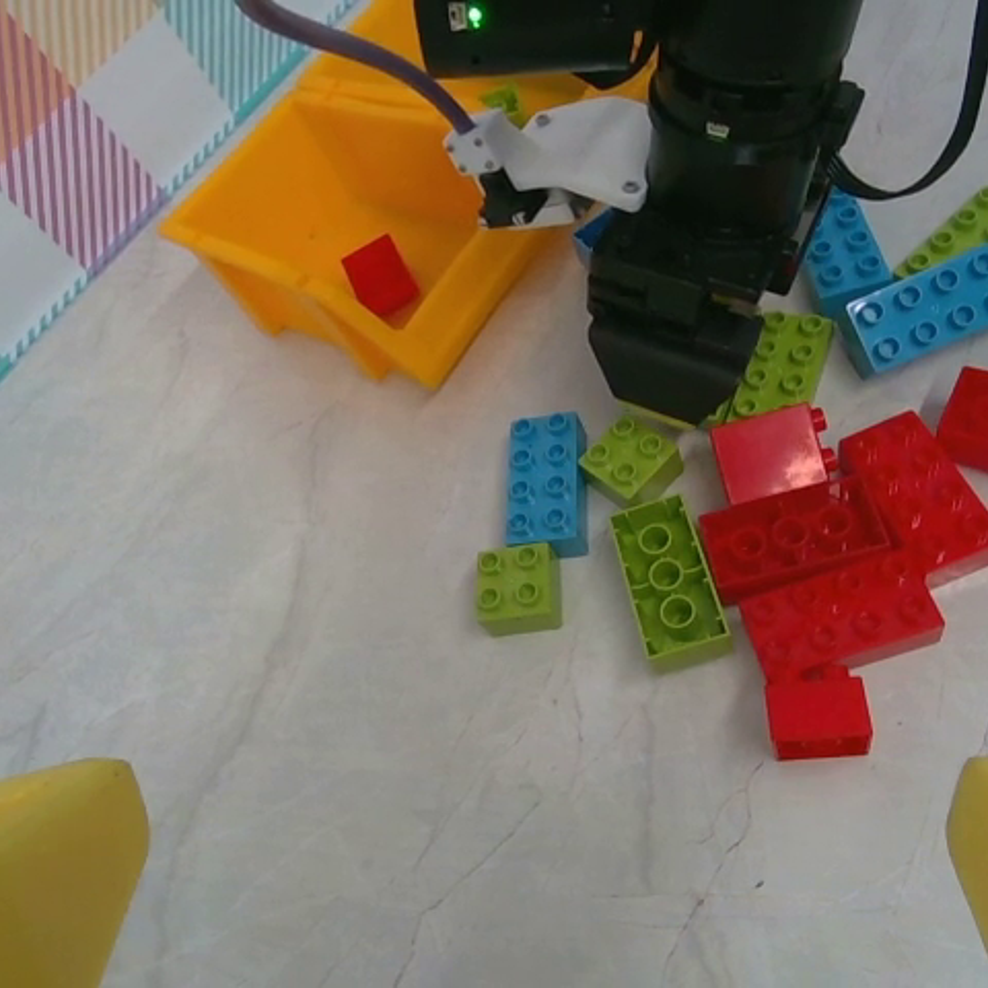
Does the small blue lego at (548,492) measure under 2.2 inches across?
Answer: Yes
Based on the image, is the lime green lego at (667,577) more than 0.63 inches across?
Answer: Yes
